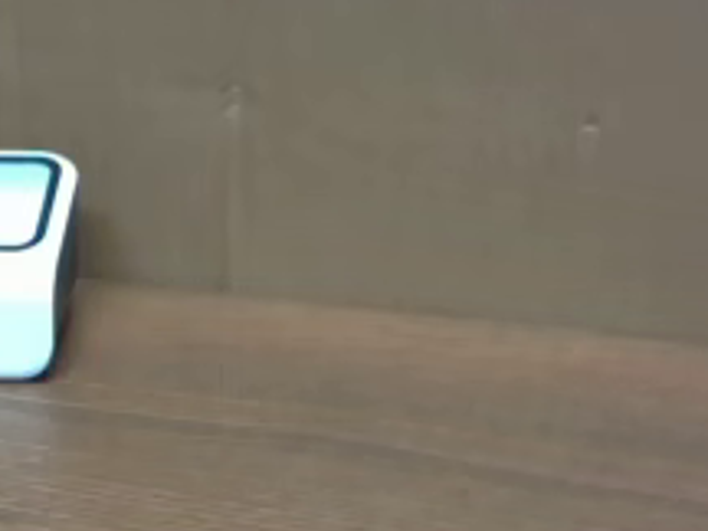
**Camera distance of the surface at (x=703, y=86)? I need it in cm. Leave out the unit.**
58.3

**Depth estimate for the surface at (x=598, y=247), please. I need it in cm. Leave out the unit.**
61.9

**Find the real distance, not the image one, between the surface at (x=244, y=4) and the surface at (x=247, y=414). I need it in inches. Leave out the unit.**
9.0

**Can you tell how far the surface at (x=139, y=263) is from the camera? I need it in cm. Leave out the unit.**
66.1

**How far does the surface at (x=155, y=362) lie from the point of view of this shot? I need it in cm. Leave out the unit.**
56.1

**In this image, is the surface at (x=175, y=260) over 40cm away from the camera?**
yes

